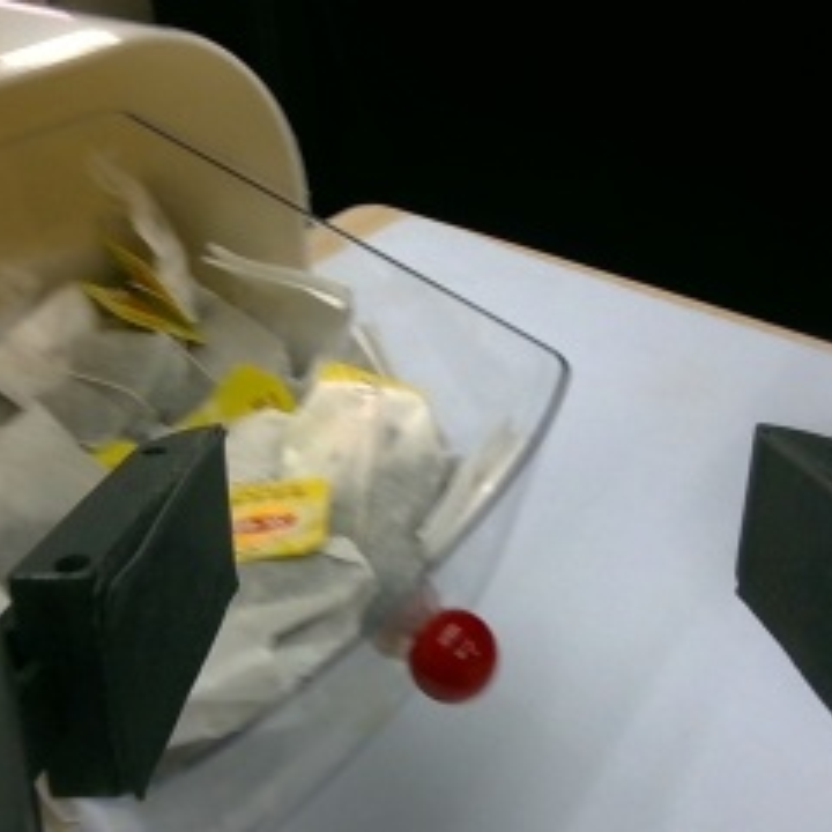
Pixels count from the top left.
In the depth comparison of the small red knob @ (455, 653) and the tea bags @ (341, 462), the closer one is the small red knob.
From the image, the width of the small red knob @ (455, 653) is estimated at 0.016 m.
